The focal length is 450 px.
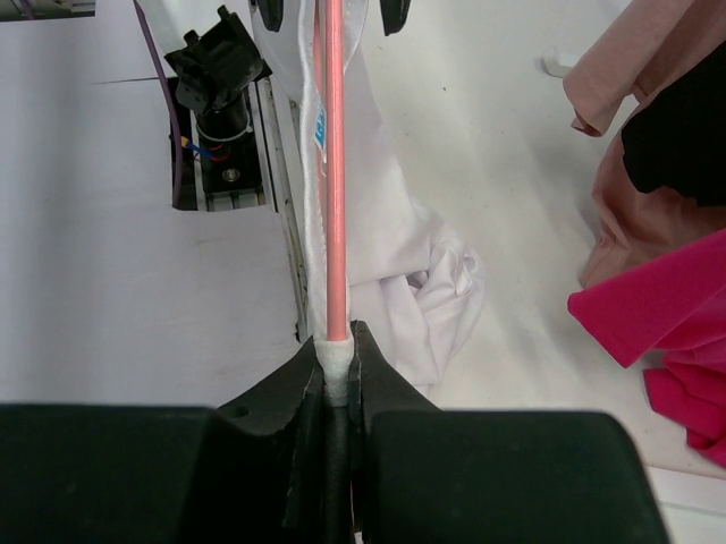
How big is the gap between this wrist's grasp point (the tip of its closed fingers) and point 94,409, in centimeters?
11.6

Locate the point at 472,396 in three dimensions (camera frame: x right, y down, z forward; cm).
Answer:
(11.1, 12.0, 45.2)

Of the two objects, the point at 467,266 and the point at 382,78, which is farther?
the point at 382,78

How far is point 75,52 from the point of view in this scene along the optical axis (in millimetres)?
612

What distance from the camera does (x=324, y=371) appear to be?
98mm

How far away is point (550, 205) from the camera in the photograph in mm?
555

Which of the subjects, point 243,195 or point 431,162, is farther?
point 431,162

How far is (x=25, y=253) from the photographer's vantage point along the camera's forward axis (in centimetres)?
48.7

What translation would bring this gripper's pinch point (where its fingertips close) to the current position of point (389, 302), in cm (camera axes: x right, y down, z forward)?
(3.0, 0.5, 25.9)

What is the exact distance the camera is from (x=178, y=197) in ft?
1.72

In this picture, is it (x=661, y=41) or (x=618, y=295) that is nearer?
(x=618, y=295)

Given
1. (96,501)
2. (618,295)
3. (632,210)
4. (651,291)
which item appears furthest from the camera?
(632,210)

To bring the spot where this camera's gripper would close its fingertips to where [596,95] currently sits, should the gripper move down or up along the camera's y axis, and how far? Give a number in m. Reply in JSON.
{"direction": "up", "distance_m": 0.186}

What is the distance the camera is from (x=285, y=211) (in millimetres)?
533

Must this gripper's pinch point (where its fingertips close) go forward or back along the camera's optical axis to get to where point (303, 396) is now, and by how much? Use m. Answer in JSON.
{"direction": "back", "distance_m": 0.067}

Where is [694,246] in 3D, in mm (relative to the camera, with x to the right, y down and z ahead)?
(211, -21, 280)

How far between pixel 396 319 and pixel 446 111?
1.125 ft

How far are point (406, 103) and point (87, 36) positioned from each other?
464mm

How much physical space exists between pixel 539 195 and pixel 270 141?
1.162 feet

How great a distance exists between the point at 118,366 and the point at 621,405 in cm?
51.4

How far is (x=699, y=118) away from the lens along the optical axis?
35.9 cm

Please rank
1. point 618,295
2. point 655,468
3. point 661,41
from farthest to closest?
point 655,468 > point 661,41 > point 618,295

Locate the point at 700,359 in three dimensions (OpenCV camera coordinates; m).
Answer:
(0.286, 0.069, 0.373)

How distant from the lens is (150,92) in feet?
1.95

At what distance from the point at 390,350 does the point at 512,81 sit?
46.8cm

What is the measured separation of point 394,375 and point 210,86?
0.44 m

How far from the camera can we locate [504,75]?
2.124 ft
